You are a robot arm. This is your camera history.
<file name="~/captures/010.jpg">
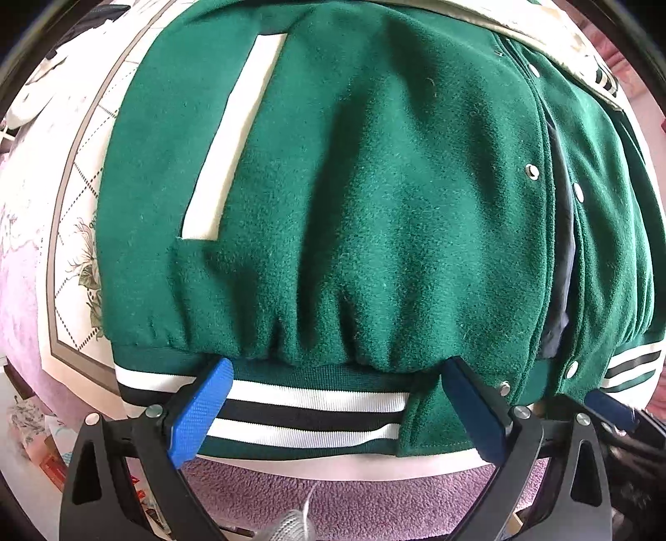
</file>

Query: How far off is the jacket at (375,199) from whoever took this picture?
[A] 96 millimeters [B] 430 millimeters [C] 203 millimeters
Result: [A]
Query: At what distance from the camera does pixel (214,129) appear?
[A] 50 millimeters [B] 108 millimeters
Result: [B]
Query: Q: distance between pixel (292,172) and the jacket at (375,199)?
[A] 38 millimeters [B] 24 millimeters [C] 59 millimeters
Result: [A]
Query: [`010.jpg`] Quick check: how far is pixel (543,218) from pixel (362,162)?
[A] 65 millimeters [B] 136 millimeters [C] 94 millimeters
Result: [C]
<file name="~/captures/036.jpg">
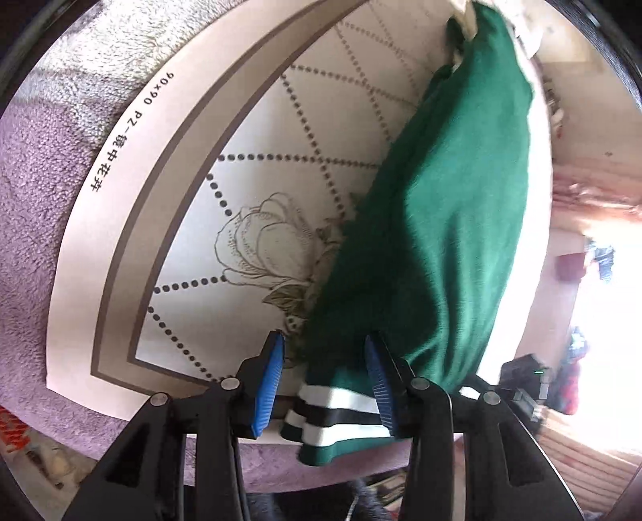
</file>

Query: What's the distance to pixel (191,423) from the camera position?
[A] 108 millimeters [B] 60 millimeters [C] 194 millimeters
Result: [B]
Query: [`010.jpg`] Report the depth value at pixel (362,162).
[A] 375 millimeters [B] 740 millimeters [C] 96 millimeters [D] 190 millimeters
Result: [C]
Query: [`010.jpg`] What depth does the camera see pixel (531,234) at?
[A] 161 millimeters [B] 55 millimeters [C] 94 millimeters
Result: [C]
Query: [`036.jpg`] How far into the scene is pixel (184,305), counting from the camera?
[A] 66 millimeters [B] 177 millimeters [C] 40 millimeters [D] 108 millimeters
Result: [D]
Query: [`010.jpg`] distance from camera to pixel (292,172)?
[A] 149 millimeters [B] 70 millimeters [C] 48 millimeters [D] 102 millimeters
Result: [D]
